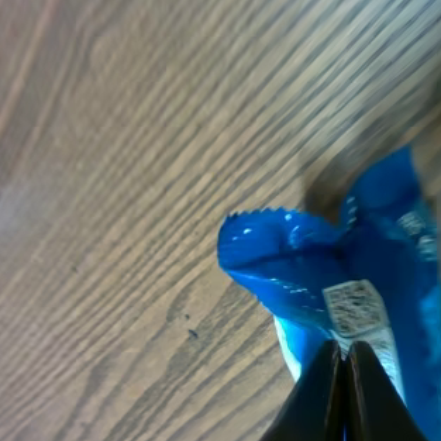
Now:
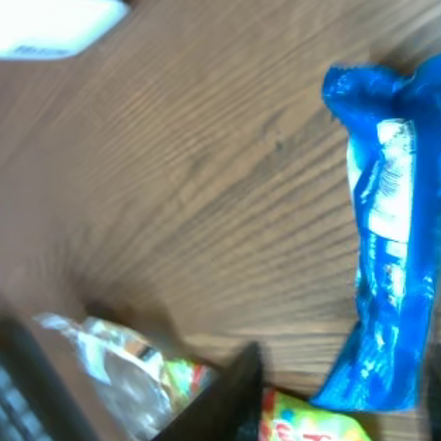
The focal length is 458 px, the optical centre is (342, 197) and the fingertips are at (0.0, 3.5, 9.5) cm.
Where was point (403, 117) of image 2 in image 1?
[356, 278]
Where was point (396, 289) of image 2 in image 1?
out of view
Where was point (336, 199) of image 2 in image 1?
[283, 389]
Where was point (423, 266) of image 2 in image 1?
out of view
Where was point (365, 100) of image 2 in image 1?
[292, 258]
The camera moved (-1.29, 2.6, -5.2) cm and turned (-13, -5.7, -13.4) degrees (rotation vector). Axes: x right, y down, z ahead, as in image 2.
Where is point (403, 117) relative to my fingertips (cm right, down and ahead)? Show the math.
Same point in image 1: (356, 278)
Lens distortion: small
Without the rotation = (356, 278) rotated by (13, 5.7, 13.4) degrees = (394, 181)
Parallax in y = 181 − 117 = 64 px
Pixels from centre = 181 − 197 = -16 px
Depth = (focal length × move down − pixels from centre × move ahead) ÷ parallax = (458 × 2.6 − (-16) × (-5.2)) ÷ 64 = (1190.8 − 83.2) ÷ 64 = 1107.6 ÷ 64 = 17.3 cm
Right of the camera = (x − centre x) × depth ÷ focal length = (403 − 342) × 17.3 ÷ 458 = 2.3 cm
Down from the camera = (y − centre y) × depth ÷ focal length = (117 − 197) × 17.3 ÷ 458 = -3.0 cm
Offset = (right, down, depth) − fingertips = (2.3, -3.0, 17.3) − (0.0, 3.5, 9.5) = (2.3, -6.5, 7.8) cm
Is that point where the fingertips would close? no
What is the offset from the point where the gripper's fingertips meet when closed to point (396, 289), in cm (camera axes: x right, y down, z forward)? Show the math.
Same point in image 1: out of view, so can't triangulate
Depth ≈ 18.9 cm
Right of the camera = (x − centre x) × depth ÷ focal length = (396 − 342) × 18.9 ÷ 458 = 2.2 cm
Down from the camera = (y − centre y) × depth ÷ focal length = (289 − 197) × 18.9 ÷ 458 = 3.8 cm
Offset = (right, down, depth) − fingertips = (2.2, 3.8, 18.9) − (0.0, 3.5, 9.5) = (2.2, 0.3, 9.4) cm
Is that point where the fingertips would close? no
